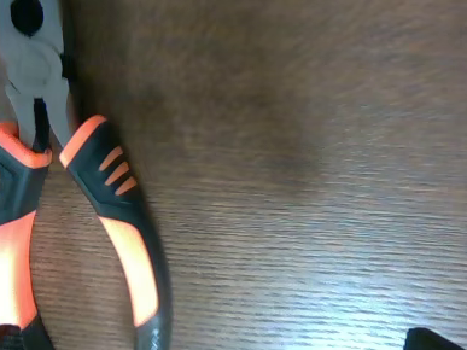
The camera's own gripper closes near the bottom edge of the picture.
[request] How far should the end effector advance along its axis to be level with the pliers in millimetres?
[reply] approximately 44 mm
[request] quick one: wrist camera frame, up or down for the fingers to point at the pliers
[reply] up
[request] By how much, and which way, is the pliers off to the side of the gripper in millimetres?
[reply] left 50 mm
